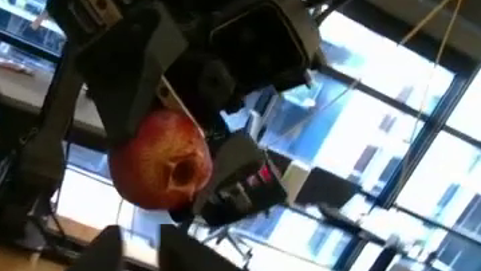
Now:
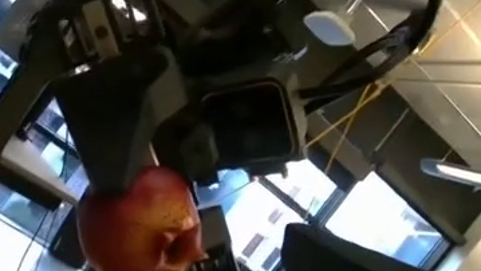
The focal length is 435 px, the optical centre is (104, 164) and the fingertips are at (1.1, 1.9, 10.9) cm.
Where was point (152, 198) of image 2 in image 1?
[155, 136]
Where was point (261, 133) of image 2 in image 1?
[269, 52]
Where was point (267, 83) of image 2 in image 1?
[262, 6]
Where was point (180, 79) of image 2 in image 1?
[176, 26]
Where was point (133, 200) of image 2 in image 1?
[140, 141]
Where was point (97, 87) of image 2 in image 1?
[106, 52]
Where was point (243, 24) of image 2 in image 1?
out of view
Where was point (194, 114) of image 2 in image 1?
[204, 51]
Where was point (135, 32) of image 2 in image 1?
out of view
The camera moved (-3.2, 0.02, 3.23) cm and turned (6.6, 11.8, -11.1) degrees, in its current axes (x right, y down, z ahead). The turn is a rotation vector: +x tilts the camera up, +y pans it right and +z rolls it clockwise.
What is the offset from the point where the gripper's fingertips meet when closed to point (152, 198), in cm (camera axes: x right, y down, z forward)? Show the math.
Match in image 1: (155, 136)
Lens distortion: small
With the camera's turn undone = (155, 136) rotated by (-6.6, -11.8, 11.1) degrees = (65, 188)
Shift in x = 65 - 152 = -87 px
Pixels from centre = 65 - 104 = -39 px
Depth = (focal length * move right - pixels from centre * move ahead) / shift = (435 * (-3.2) - (-39) * 3.23) / (-87) = (-1392 - (-125.97)) / (-87) = -1266.03 / (-87) = 14.6 cm
Right of the camera = (x - centre x) * depth / focal length = (152 - 104) * 14.6 / 435 = 1.6 cm
Down from the camera = (y - centre y) * depth / focal length = (198 - 164) * 14.6 / 435 = 1.1 cm
Offset = (right, down, depth) - fingertips = (1.6, 1.1, 14.6) - (1.1, 1.9, 10.9) = (0.5, -0.8, 3.7) cm
Between the fingers? no
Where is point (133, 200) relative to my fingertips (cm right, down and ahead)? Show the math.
Match in image 1: (140, 141)
Lens distortion: small
With the camera's turn undone = (140, 141) rotated by (-6.6, -11.8, 11.1) degrees = (49, 190)
Shift in x = 49 - 133 = -84 px
Pixels from centre = 49 - 104 = -55 px
Depth = (focal length * move right - pixels from centre * move ahead) / shift = (435 * (-3.2) - (-55) * 3.23) / (-84) = (-1392 - (-177.65)) / (-84) = -1214.35 / (-84) = 14.5 cm
Right of the camera = (x - centre x) * depth / focal length = (133 - 104) * 14.5 / 435 = 1.0 cm
Down from the camera = (y - centre y) * depth / focal length = (200 - 164) * 14.5 / 435 = 1.2 cm
Offset = (right, down, depth) - fingertips = (1.0, 1.2, 14.5) - (1.1, 1.9, 10.9) = (-0.1, -0.7, 3.6) cm
Between the fingers? no
